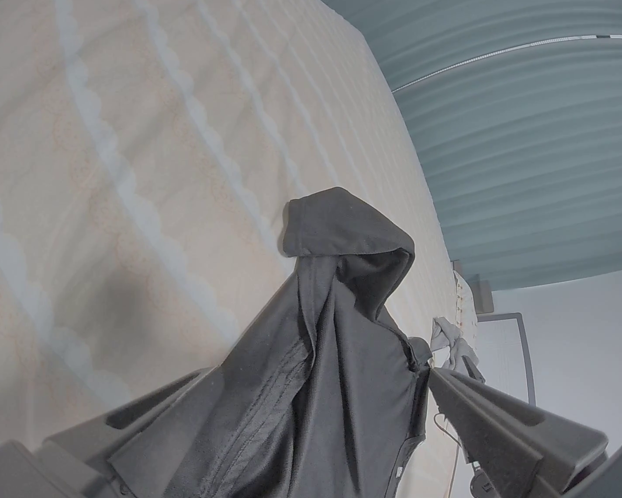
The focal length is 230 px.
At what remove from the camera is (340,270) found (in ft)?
0.78

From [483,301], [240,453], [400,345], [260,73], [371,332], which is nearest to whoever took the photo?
[240,453]

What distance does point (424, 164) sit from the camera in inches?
51.64

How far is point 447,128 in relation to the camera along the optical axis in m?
1.13

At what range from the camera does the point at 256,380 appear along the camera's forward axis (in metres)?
0.14

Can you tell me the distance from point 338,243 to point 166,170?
13.8 centimetres

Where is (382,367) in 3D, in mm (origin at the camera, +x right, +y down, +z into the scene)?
(103, 172, 293)

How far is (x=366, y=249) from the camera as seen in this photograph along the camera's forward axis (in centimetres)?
18.2

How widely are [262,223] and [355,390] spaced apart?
20.8cm

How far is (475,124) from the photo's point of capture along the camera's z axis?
1.04 metres

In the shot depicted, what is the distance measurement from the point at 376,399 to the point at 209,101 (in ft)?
1.26

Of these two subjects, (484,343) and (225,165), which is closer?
(225,165)

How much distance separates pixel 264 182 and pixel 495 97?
4.942 ft

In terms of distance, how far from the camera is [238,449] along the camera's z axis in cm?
11.7

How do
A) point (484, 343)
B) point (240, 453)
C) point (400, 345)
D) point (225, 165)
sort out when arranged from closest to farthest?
point (240, 453)
point (225, 165)
point (400, 345)
point (484, 343)

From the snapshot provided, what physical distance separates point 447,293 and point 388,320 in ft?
2.72

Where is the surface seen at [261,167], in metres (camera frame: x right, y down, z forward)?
(-0.044, -0.073, 0.197)

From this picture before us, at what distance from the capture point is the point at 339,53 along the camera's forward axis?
46.0 cm

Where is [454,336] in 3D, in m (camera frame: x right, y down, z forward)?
(0.435, 0.264, 0.580)

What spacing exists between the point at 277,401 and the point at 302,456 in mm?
53

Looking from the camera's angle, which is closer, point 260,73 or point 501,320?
point 260,73

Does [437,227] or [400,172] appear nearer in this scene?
[400,172]

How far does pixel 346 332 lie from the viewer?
230 millimetres
